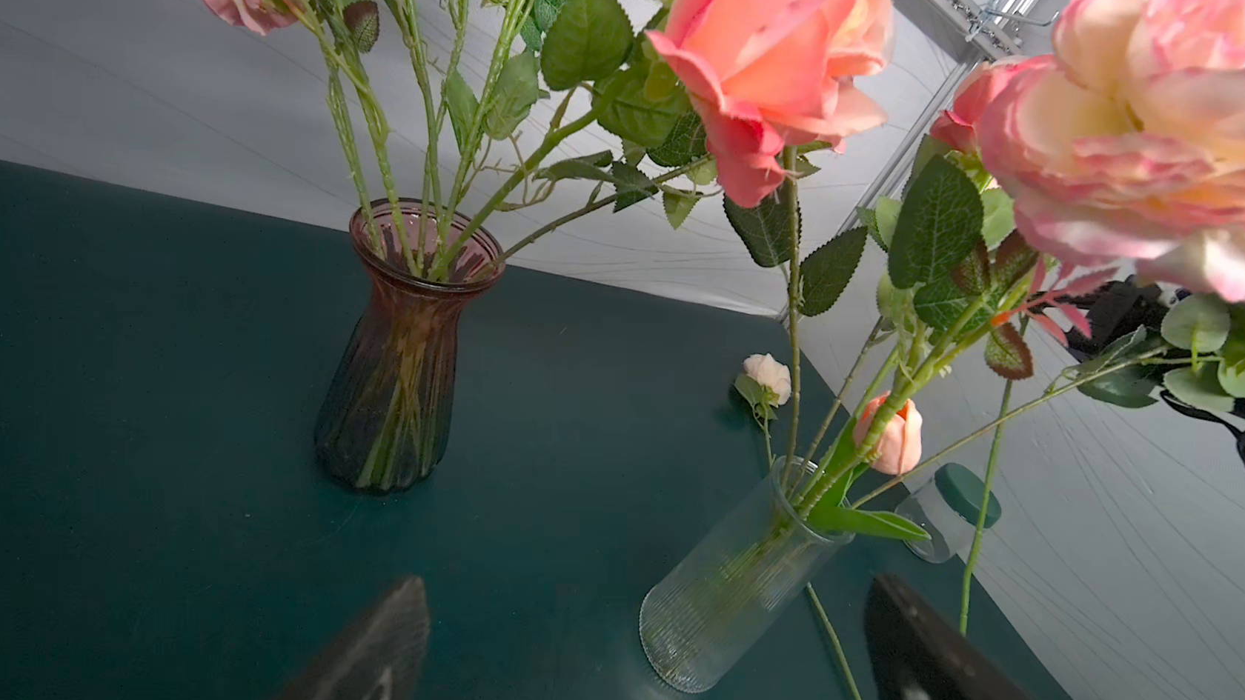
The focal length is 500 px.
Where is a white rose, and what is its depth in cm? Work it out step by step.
Position in the image: (771, 375)
Endpoints: (753, 355), (789, 395)
Apparent span = sqrt((789 - 753)**2 + (395 - 355)**2) = 54 px
True span ~ 8.4 cm
Depth = focal length * true span / apparent span = 500 * 8.4 / 54 = 77.8 cm
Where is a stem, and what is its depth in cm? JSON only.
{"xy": [821, 613], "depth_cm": 53.3}
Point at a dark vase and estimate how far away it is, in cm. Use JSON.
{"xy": [386, 412], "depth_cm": 37.9}
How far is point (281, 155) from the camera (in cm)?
56.4
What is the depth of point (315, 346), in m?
0.491
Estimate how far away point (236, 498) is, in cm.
36.7
